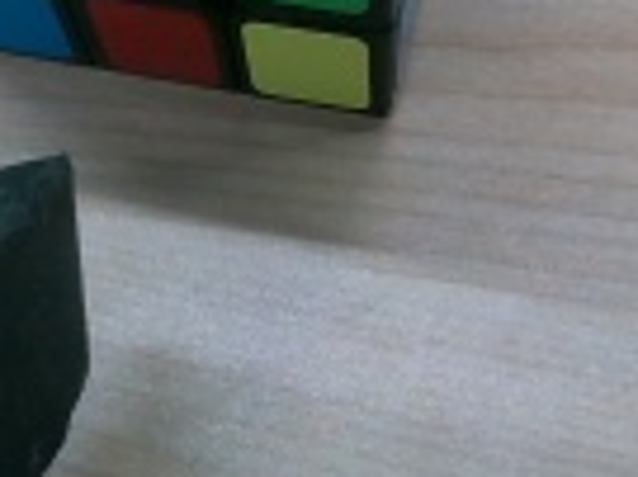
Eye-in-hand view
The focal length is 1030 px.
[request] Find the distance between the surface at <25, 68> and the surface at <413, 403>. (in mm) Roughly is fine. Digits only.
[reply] 65
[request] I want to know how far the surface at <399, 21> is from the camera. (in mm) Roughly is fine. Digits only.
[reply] 111
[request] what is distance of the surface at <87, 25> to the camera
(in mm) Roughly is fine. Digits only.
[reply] 121
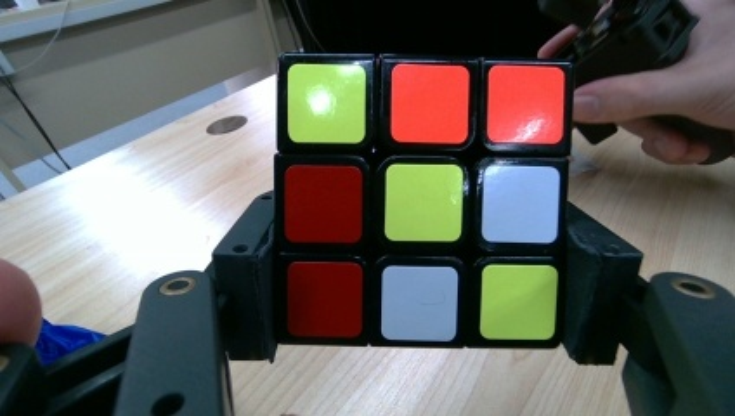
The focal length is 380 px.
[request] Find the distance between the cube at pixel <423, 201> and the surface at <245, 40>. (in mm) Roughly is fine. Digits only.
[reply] 1888
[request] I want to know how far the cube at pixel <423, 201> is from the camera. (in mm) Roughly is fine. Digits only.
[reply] 79
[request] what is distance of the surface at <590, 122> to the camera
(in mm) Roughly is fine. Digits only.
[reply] 209
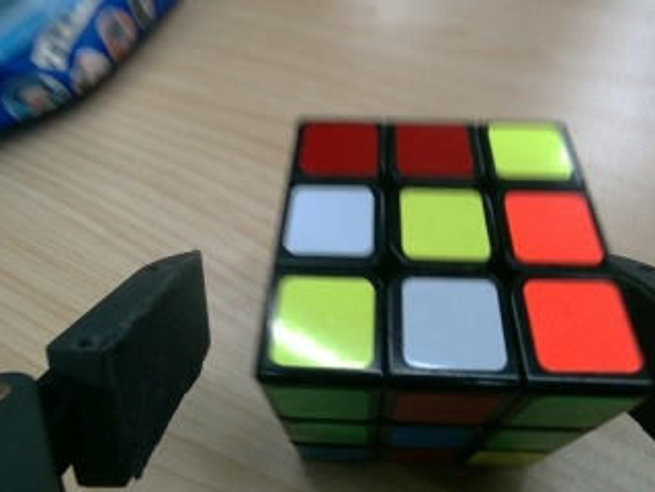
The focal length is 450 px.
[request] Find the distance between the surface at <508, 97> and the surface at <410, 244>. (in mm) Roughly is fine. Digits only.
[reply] 148
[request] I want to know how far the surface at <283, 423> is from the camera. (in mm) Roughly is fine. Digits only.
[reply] 71
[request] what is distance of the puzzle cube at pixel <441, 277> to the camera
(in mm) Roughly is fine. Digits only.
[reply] 61
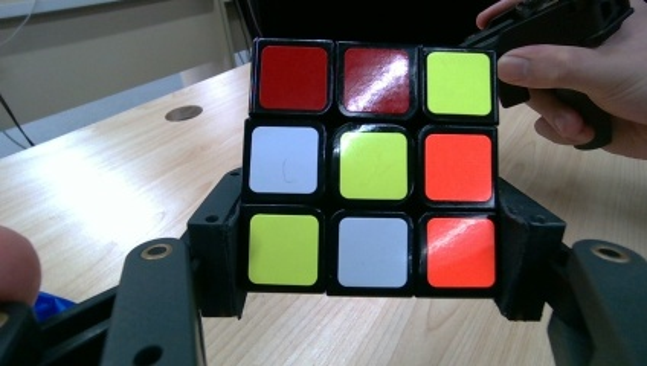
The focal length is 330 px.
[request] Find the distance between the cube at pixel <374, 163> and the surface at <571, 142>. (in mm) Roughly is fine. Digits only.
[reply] 225
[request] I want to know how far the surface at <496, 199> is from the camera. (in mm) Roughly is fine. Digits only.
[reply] 82
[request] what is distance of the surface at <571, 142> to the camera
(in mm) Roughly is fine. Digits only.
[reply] 233
